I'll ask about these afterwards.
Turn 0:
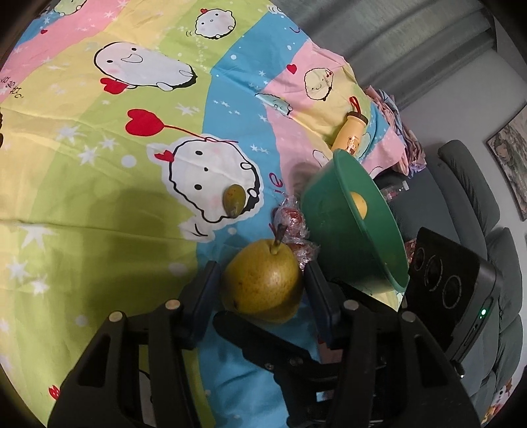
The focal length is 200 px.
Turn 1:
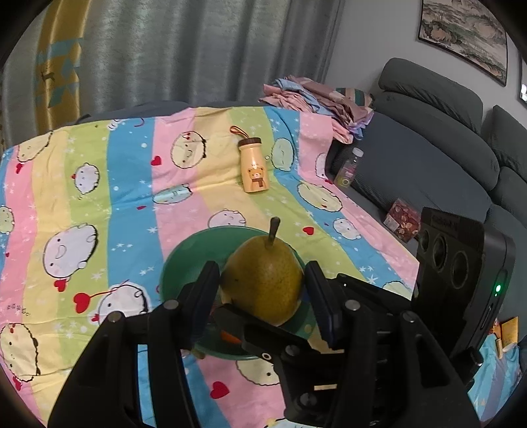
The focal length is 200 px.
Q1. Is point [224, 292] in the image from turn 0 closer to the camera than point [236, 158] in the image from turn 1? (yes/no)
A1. Yes.

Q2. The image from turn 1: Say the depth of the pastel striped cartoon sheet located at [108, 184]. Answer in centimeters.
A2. 38.0 centimetres.

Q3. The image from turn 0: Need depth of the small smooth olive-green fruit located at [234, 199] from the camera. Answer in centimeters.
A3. 16.8 centimetres.

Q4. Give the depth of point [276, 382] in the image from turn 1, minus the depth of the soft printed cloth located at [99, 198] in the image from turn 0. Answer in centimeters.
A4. 10.5 centimetres.

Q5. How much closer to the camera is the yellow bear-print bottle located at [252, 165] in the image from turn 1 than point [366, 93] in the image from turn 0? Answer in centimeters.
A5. 15.2 centimetres.

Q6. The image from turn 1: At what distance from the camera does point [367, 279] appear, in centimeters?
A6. 38.3 centimetres.

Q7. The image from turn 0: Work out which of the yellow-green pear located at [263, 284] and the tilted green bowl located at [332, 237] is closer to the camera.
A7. The yellow-green pear.

